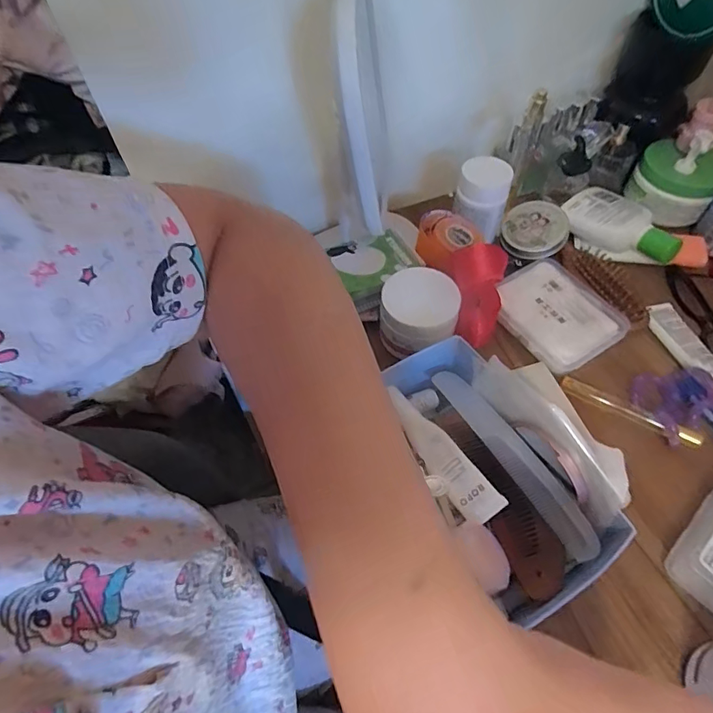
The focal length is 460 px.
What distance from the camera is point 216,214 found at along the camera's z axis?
238 mm

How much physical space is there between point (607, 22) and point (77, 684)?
26.75 inches

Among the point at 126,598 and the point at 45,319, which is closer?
the point at 45,319

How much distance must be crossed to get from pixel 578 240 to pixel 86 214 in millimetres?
492

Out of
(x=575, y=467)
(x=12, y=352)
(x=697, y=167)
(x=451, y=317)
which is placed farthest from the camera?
(x=697, y=167)

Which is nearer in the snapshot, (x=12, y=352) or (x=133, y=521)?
(x=12, y=352)

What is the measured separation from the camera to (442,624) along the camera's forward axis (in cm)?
13.7

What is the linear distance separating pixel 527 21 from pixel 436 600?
52.3 centimetres

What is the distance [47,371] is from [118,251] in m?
0.061

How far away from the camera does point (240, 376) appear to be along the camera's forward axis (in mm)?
214

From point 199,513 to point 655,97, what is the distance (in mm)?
635

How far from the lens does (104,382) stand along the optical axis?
0.251 m

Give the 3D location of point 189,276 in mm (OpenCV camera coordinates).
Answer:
(-81, -39, 223)

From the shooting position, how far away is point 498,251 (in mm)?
431

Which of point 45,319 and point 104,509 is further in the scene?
point 104,509

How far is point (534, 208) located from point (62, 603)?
1.709 ft

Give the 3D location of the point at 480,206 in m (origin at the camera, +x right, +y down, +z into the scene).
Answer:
(0.126, -0.152, 0.465)

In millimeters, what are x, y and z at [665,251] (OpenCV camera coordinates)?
(312, -106, 463)

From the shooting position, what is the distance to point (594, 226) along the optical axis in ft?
1.629

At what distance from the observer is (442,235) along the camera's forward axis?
476 mm

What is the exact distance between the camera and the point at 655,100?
0.525m

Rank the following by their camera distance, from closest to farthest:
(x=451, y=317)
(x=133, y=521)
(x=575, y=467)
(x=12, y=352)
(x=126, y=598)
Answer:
1. (x=12, y=352)
2. (x=126, y=598)
3. (x=133, y=521)
4. (x=575, y=467)
5. (x=451, y=317)

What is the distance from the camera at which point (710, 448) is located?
15.15 inches
